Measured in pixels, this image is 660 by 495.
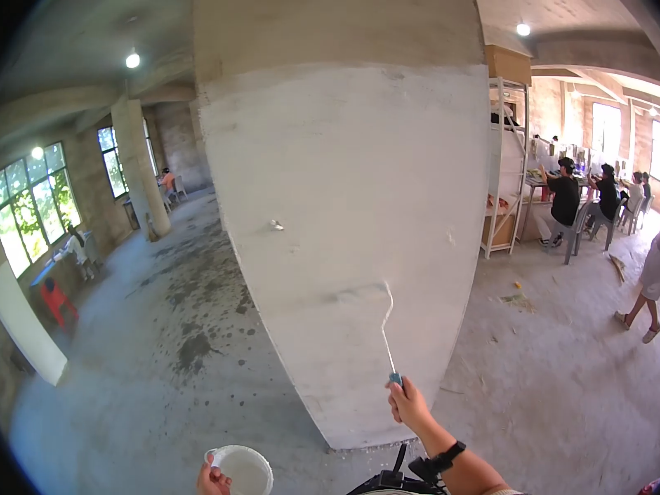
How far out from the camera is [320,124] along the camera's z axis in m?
0.36

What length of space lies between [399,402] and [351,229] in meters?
0.33

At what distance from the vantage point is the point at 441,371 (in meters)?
0.70

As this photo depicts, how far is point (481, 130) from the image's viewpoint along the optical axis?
14.23 inches

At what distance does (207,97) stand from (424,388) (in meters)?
0.99

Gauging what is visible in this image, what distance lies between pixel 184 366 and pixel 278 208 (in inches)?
81.54

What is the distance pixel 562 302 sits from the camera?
5.517 ft

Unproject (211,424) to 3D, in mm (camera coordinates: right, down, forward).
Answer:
(-828, 1191, 1281)

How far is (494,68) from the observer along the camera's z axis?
1.54 metres

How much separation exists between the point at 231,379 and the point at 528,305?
2.63 meters

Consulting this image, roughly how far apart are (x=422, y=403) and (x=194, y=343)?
219.9 centimetres

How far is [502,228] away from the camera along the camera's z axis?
7.806 feet

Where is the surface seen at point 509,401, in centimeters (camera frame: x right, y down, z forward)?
(110.8, 96.7, 107.1)

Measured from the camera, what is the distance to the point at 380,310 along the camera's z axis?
550 mm

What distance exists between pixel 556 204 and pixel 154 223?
248.79 inches

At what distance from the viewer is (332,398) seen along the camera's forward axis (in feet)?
2.41

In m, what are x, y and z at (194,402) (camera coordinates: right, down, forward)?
(-1.035, 1.137, 1.434)

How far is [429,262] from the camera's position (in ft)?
1.63
